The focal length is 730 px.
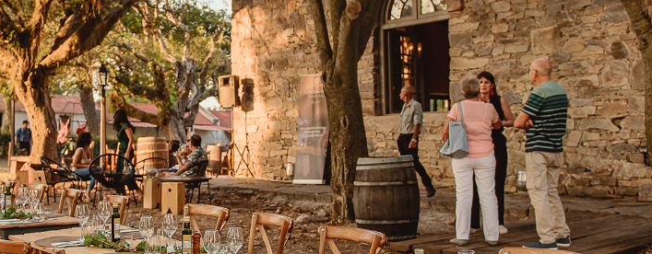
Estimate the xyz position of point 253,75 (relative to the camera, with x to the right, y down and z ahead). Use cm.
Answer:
(-139, -99, 1390)

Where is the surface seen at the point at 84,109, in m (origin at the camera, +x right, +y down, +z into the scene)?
(-8.85, -0.67, 26.83)

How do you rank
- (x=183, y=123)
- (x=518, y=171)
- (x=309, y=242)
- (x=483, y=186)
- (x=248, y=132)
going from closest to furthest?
1. (x=483, y=186)
2. (x=309, y=242)
3. (x=518, y=171)
4. (x=248, y=132)
5. (x=183, y=123)

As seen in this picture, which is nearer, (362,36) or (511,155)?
(362,36)

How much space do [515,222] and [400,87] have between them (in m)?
4.63

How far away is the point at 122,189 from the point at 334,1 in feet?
15.6

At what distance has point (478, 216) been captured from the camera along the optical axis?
7091 mm

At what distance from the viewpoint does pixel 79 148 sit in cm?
1154

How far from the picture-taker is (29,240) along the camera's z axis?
408 centimetres

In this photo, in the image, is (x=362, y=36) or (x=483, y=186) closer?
(x=483, y=186)

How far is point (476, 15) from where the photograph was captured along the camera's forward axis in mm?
10420

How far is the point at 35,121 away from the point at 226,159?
4.43 meters

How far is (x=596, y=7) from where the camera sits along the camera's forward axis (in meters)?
9.27

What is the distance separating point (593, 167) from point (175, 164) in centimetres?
1094

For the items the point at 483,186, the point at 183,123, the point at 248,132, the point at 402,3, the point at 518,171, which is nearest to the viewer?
the point at 483,186

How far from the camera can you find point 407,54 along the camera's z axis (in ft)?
40.0

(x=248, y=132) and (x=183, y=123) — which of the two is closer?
(x=248, y=132)

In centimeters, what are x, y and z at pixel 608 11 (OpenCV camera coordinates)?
(358, -147, 918)

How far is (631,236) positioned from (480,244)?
4.48 feet

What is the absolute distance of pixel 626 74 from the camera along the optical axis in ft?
29.7

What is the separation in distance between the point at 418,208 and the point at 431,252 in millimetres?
669

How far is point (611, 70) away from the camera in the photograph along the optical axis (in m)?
9.18

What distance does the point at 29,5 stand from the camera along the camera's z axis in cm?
1471
